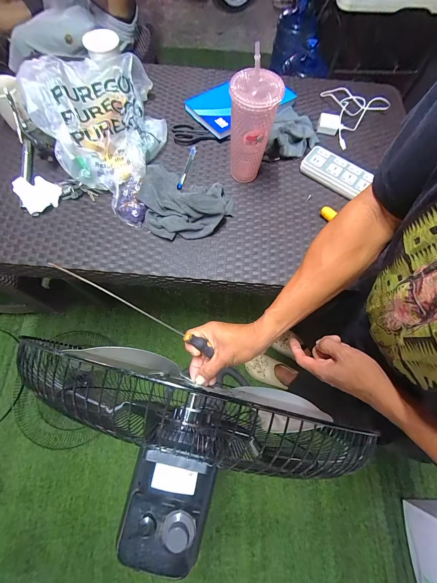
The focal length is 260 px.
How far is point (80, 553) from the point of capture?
2.977ft

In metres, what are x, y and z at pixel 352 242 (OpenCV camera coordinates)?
(0.175, -0.064, 0.335)

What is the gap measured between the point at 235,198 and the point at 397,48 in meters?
1.35

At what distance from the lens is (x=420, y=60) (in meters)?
1.22

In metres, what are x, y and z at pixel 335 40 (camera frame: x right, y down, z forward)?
(0.544, -1.163, 1.186)

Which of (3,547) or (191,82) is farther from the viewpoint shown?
(3,547)

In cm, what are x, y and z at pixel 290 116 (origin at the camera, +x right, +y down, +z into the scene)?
(20.8, -50.7, 73.9)

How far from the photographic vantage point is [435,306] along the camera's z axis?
22.4 cm

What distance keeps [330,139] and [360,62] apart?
941mm

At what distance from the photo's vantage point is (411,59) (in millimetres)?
1226

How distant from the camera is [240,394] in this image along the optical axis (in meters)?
0.36

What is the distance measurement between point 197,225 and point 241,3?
8.230 ft

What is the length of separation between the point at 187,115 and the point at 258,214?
0.38 m

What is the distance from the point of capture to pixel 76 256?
0.57 meters

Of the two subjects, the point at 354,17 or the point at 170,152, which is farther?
the point at 354,17

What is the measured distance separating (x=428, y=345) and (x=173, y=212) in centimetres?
50.3

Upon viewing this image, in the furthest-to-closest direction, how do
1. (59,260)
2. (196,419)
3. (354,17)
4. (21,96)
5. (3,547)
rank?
(354,17) > (3,547) > (21,96) > (59,260) > (196,419)

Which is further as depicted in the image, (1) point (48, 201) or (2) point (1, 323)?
(2) point (1, 323)

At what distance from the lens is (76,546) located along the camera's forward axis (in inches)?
35.97

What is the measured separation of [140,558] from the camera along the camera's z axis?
0.28m

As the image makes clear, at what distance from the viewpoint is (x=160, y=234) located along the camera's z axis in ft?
1.93

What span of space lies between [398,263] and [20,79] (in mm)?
826

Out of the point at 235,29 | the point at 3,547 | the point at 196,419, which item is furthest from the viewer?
the point at 235,29
